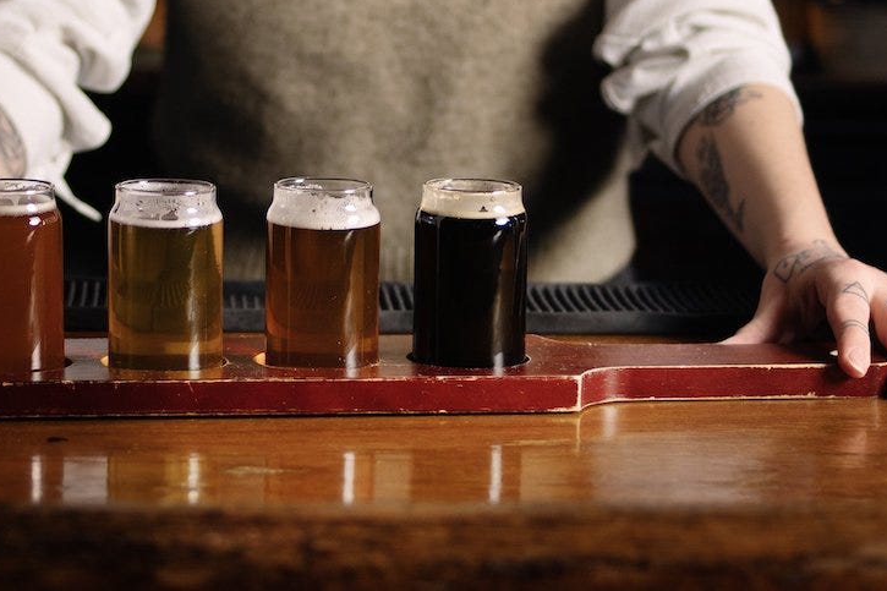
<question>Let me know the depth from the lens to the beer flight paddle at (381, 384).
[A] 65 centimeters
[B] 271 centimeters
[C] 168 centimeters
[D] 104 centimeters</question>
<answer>D</answer>
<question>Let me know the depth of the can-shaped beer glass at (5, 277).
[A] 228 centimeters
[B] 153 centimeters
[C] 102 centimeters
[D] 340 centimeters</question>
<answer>C</answer>
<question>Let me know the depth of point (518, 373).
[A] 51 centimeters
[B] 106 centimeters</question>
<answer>B</answer>
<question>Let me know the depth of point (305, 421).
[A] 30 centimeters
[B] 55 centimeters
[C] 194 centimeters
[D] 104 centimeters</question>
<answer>D</answer>
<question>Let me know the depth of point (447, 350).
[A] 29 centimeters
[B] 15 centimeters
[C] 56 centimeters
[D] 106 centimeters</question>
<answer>D</answer>
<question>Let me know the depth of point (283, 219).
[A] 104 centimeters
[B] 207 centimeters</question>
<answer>A</answer>
